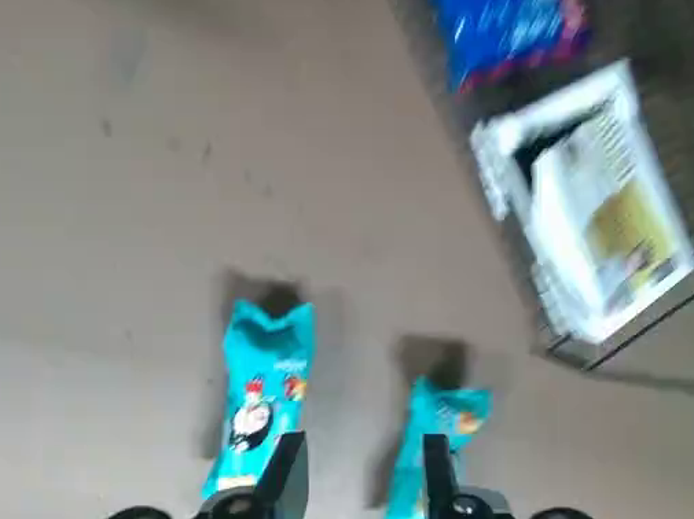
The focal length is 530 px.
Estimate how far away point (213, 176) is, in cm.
32.3
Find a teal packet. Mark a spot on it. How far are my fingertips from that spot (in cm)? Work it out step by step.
Where the fingertips would meet: pixel (367, 457), depth: about 15.6 cm
Teal packet: pixel (267, 350), depth: about 30.8 cm
Forward = object depth - fingertip depth = 30.8 - 15.6 = 15.2 cm
Right of the fingertips: about -6.6 cm
Down from the fingertips: about -0.9 cm
Total distance = sqrt(forward^2 + right^2 + down^2) = sqrt(15.2^2 + (-6.6)^2 + (-0.9)^2) = 16.6 cm
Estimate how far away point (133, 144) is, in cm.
30.9
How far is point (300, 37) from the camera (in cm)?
32.9
